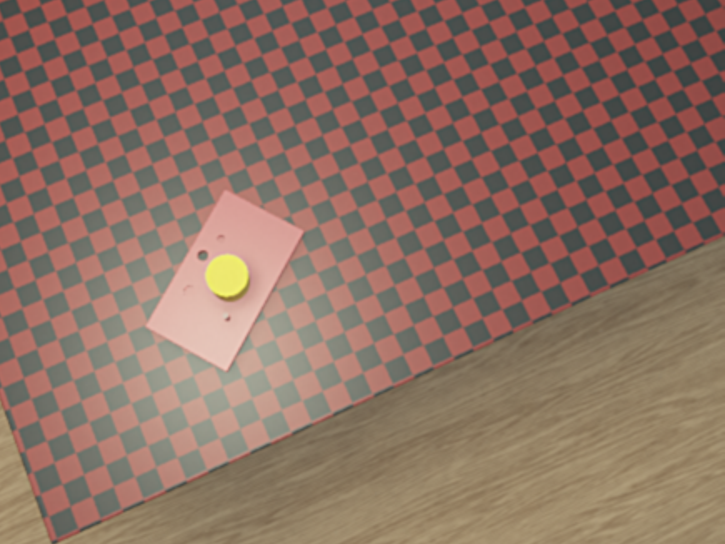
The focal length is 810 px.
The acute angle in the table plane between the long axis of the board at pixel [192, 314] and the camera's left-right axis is 63°.
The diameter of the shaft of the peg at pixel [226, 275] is 1.5 inches.
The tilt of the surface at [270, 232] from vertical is 90°.
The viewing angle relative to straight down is 12°.
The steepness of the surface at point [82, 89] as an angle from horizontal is 0°.
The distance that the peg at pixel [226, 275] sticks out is 1.5 inches.
